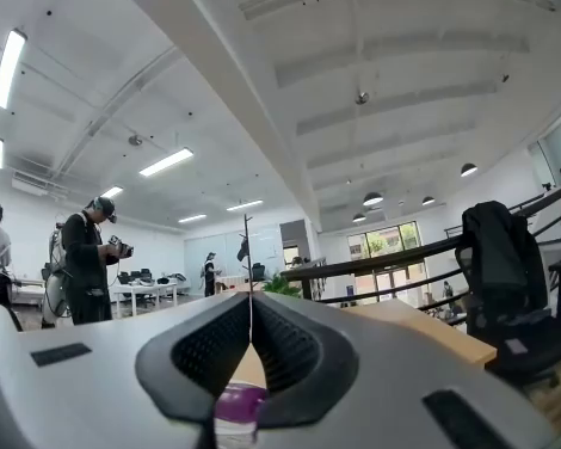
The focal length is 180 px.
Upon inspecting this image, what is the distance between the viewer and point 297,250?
20.030ft

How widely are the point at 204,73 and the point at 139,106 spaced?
2372 millimetres

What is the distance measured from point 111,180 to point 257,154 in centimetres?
414.5

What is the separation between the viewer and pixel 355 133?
3621 mm

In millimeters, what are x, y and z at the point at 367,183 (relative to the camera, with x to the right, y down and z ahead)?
(2969, -1337, 5899)

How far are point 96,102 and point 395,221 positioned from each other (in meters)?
9.48

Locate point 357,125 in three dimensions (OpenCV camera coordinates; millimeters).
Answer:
(1670, -1997, 3387)

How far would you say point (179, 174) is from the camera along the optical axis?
4.14m

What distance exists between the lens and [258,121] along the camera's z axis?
3.883 feet

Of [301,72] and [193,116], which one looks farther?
[193,116]

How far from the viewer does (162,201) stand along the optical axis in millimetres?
5450

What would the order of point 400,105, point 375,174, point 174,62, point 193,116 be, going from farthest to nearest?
point 375,174, point 400,105, point 193,116, point 174,62

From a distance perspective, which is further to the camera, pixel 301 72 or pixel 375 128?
pixel 375 128

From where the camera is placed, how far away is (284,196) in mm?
6388

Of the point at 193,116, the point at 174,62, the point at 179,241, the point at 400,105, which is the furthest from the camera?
the point at 179,241

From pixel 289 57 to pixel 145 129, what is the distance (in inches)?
106.33

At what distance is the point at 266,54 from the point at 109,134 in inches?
122.90

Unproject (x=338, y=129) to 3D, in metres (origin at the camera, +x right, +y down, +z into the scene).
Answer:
(1.271, -1.952, 3.481)

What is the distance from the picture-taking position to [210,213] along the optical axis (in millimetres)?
6614

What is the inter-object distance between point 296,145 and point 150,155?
3289 mm

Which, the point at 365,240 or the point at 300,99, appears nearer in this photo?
the point at 300,99

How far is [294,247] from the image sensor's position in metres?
6.13

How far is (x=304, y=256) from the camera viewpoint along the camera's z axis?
601.1cm
